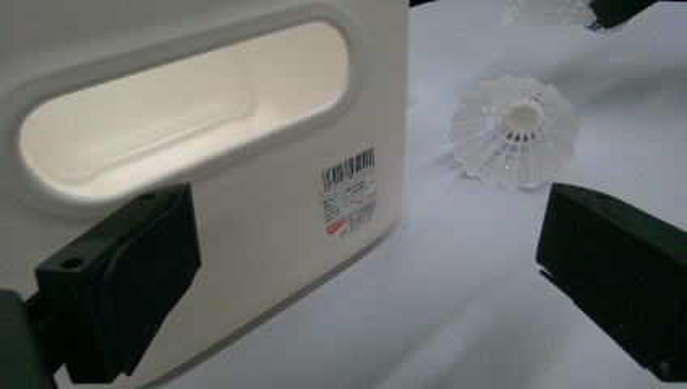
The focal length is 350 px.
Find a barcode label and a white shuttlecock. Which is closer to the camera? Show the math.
Barcode label: at (339, 174), depth ~ 13.4 cm
White shuttlecock: at (514, 133), depth ~ 19.7 cm
Depths: 13.4 < 19.7
Closer: barcode label
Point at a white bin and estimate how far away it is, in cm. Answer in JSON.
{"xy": [232, 96], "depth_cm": 32.3}
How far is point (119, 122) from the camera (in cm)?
28.8
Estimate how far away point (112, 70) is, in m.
0.074
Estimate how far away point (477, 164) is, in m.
0.215
